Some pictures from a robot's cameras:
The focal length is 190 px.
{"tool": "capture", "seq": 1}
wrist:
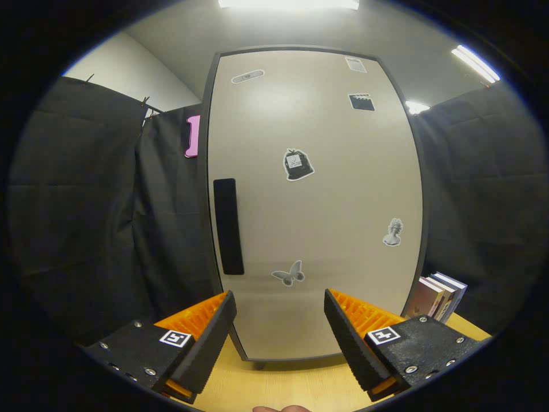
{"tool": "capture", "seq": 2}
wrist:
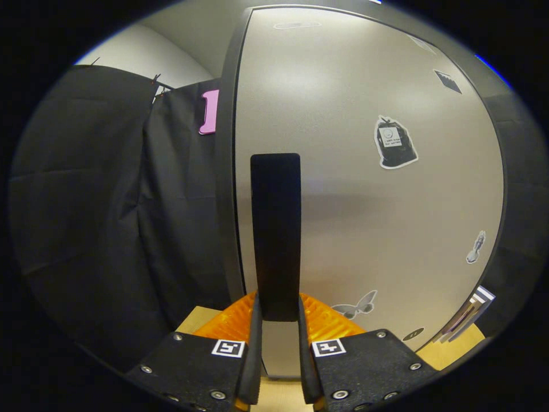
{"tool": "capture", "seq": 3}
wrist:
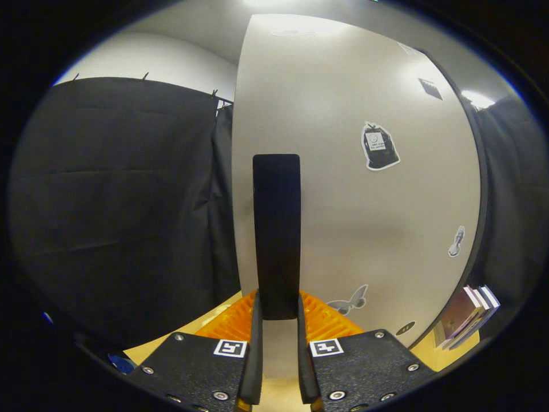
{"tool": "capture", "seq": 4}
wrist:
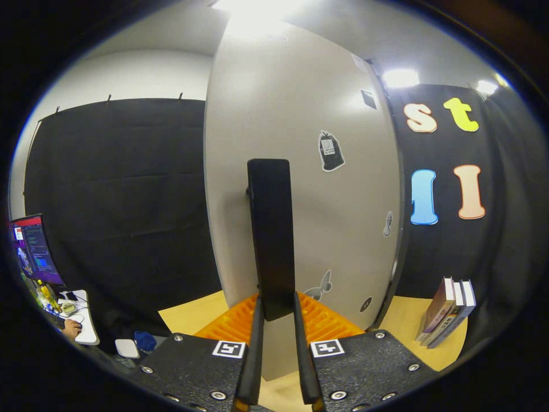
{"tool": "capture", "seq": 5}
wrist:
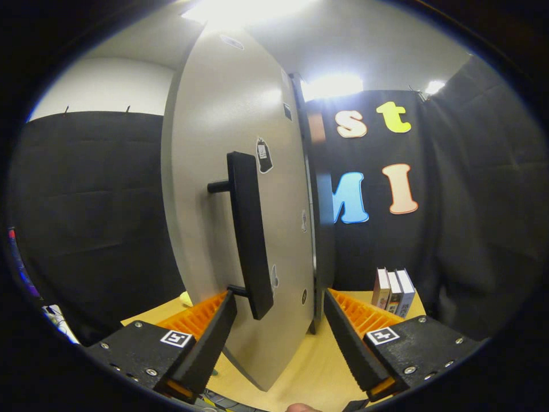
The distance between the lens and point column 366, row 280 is 92.6 cm.
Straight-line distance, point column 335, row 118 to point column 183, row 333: 123.8 cm.
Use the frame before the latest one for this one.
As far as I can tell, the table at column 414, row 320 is 39.7 cm from the camera.
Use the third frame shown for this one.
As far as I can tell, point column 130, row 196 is 72.2 cm from the camera.
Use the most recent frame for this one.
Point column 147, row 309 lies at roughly 87.4 cm from the camera.
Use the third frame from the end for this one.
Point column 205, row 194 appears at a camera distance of 109.4 cm.
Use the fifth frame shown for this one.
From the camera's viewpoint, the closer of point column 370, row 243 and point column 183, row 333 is point column 183, row 333.
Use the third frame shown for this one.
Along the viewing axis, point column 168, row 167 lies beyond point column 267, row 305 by 78.7 cm.
